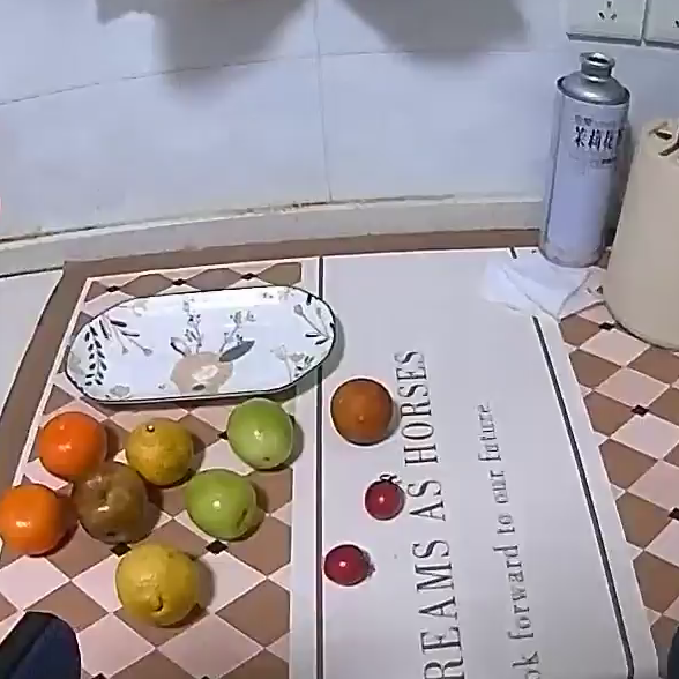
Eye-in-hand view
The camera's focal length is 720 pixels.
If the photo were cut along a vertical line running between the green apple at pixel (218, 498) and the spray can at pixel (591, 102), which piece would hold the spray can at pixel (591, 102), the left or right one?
right
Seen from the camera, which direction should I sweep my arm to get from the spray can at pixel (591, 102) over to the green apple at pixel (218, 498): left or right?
left
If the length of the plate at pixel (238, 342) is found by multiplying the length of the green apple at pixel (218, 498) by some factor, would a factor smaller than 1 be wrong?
yes
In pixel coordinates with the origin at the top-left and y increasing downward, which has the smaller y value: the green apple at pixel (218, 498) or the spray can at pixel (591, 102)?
the spray can
